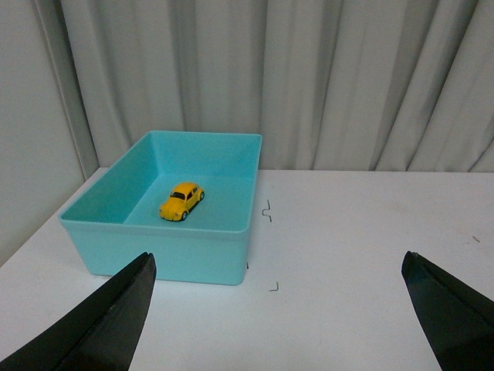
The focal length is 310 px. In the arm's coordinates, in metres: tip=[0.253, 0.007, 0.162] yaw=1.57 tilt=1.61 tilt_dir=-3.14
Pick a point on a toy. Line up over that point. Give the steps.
Toy: pixel (187, 193)
Spot straight below the gripper: below the image
Offset right in the image ≈ -0.105 m
Offset up in the image ≈ 0.381 m
Image right, in the arm's axes = (cos(yaw), sin(yaw)) = (cos(1.57), sin(1.57)) = (0.001, 1.000)
Image up, in the arm's axes = (-sin(yaw), cos(yaw)) = (-1.000, 0.001)
Move = offset right × image right + offset up × image up = -0.105 × (0.001, 1.000) + 0.381 × (-1.000, 0.001) = (-0.381, -0.105) m
New position = tip + move = (0.253, 0.007) + (-0.381, -0.105) = (-0.128, -0.098) m
Length of the move = √((-0.381)² + (-0.105)²) = 0.395 m
Lined up already (within 0.02 m)? 0.395 ≥ 0.02, so no
